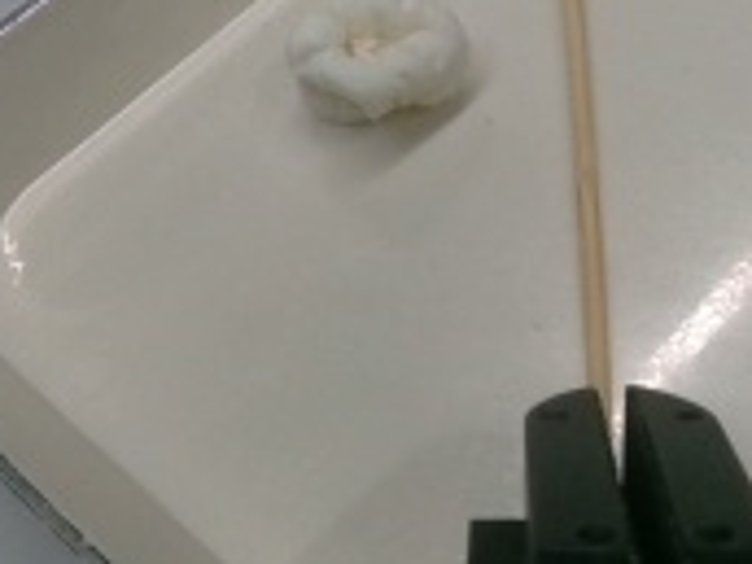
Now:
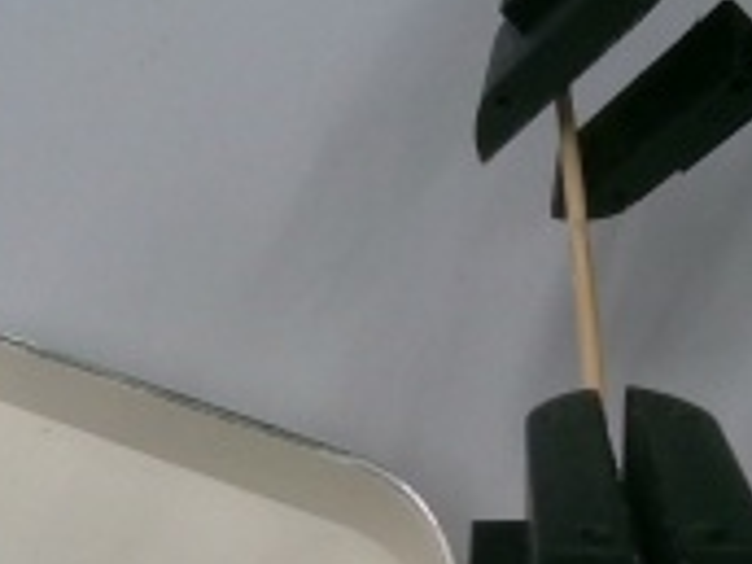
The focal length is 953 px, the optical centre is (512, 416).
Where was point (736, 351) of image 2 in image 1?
out of view
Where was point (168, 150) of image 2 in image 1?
out of view
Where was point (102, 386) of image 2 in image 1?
out of view
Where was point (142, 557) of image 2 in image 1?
out of view
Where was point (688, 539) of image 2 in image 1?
on the gripper
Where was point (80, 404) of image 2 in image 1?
out of view
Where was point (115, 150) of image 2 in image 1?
out of view
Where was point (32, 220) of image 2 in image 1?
out of view
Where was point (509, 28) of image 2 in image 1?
out of view
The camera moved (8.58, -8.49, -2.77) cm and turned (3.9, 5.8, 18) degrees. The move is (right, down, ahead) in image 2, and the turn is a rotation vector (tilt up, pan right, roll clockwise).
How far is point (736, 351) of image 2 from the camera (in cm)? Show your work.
In image 1: out of view, so can't triangulate
Depth by eye ≈ 19.2 cm
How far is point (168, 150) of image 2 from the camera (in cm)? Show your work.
In image 1: out of view, so can't triangulate
Depth by eye ≈ 23.0 cm
